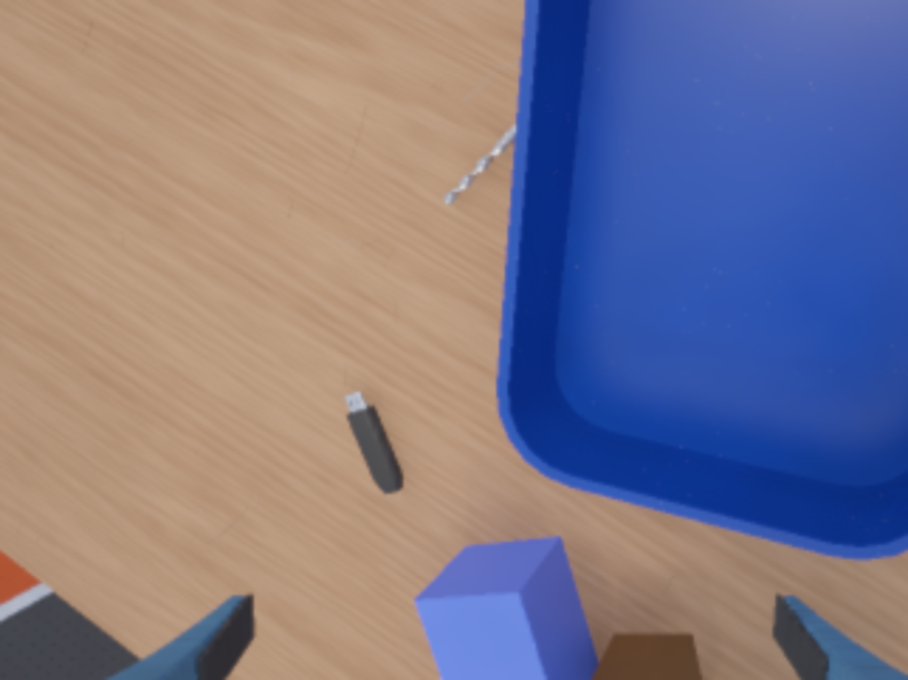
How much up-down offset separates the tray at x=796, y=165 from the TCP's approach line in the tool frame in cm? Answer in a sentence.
In the wrist camera image, the vertical offset of the tray from the gripper's pointing line is 9.9 cm up.

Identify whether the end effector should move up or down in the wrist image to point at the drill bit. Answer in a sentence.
To point straight at the drill bit, the robot's hand shifts in its camera picture up.

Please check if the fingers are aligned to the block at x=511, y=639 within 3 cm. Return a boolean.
false

